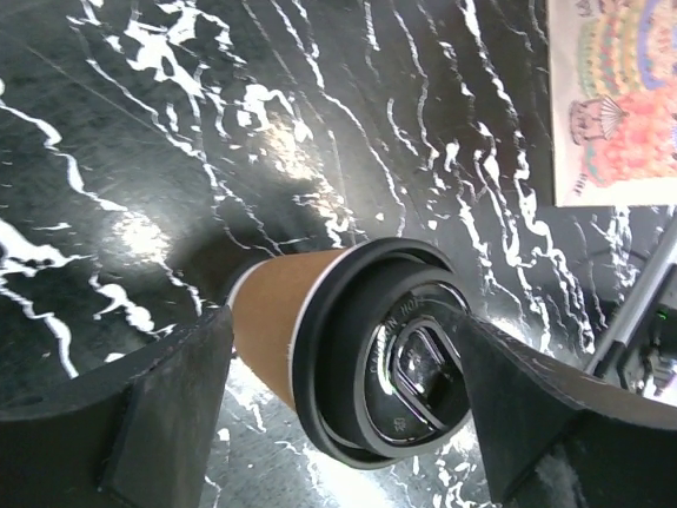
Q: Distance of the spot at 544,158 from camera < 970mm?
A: yep
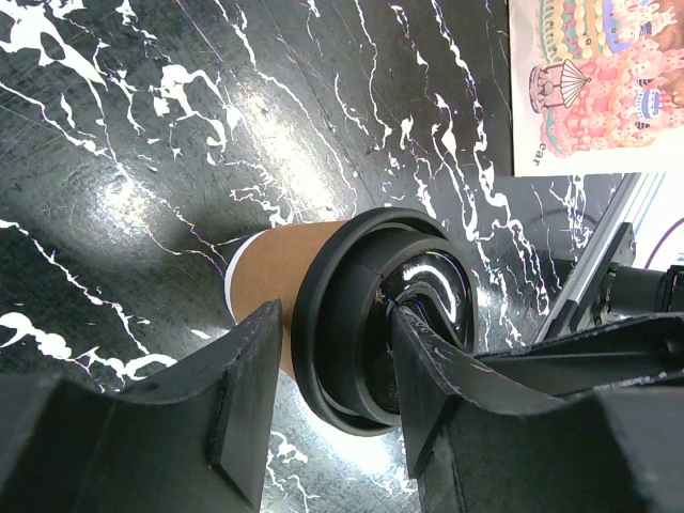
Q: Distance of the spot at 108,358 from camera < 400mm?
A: yep
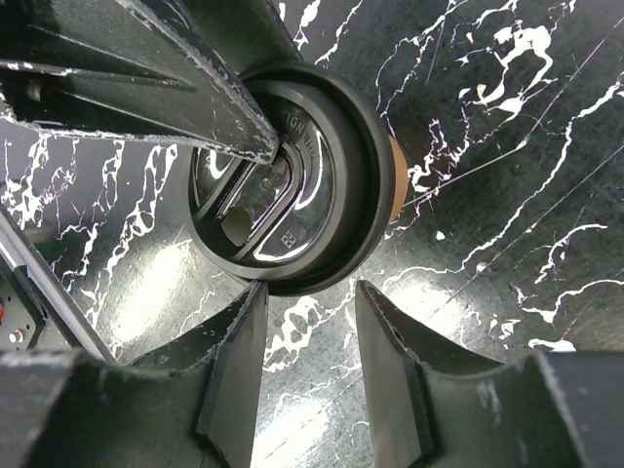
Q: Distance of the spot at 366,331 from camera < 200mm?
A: yep
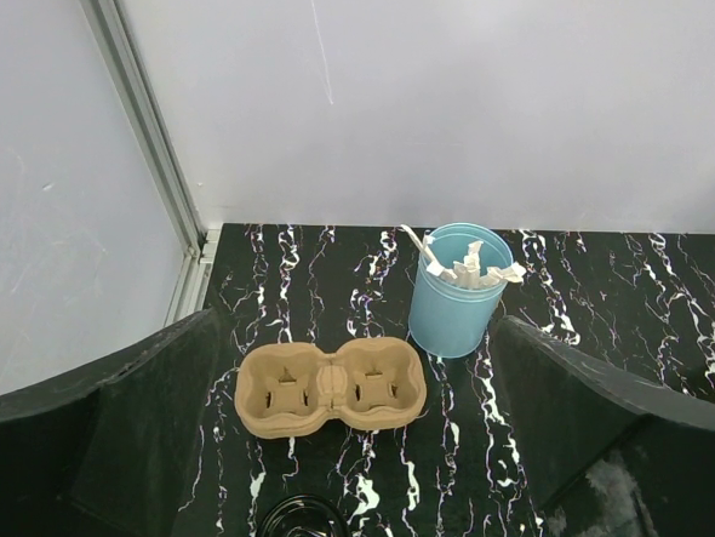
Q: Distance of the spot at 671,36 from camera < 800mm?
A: yep
